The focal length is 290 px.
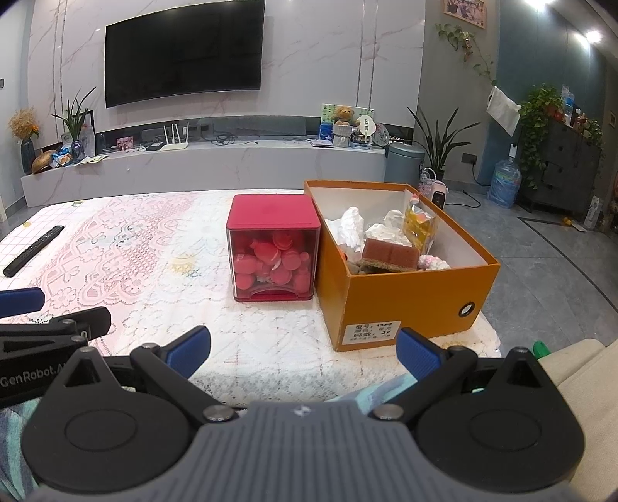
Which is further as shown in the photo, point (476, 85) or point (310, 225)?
point (476, 85)

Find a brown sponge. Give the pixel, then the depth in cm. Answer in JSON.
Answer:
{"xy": [390, 253], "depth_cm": 32.4}

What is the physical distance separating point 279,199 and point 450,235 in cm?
26.1

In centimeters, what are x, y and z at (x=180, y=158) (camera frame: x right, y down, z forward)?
(-84.1, -69.3, 170.2)

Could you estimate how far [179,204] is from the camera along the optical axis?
2.164ft

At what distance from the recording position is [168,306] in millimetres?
371

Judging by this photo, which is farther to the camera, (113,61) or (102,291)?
(113,61)

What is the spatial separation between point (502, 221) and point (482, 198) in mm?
462

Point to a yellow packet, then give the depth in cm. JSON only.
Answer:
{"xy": [419, 224], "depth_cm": 41.3}

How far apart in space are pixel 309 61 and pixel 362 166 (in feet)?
2.742

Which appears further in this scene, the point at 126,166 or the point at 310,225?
the point at 126,166

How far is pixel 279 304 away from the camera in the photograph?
39.0 centimetres

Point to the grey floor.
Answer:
(560,270)

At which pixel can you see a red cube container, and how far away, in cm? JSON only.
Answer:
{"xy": [274, 216], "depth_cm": 35.8}

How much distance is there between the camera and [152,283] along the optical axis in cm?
40.8

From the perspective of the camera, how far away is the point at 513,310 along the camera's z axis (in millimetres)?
1010

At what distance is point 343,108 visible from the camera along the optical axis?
70.50 inches

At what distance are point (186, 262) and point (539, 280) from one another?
1637 mm

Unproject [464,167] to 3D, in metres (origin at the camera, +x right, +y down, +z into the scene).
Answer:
(1.372, -0.836, 2.153)

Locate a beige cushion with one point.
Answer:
(579, 355)

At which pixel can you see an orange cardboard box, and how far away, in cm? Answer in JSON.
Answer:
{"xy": [410, 301], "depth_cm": 29.6}

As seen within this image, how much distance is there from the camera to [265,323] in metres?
0.360

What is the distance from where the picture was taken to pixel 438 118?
1.896m
